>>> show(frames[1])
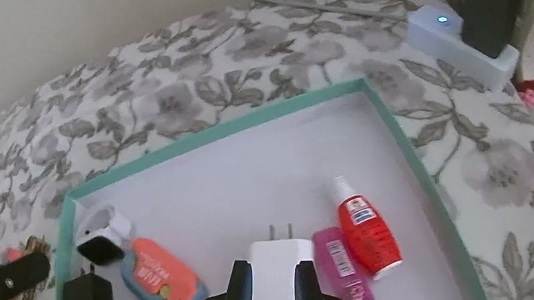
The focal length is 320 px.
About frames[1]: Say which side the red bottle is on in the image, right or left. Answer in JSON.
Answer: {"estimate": "right"}
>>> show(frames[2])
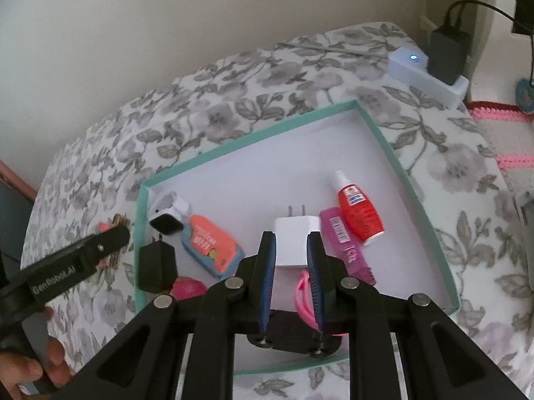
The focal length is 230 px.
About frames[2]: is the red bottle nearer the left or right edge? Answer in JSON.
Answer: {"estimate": "right"}
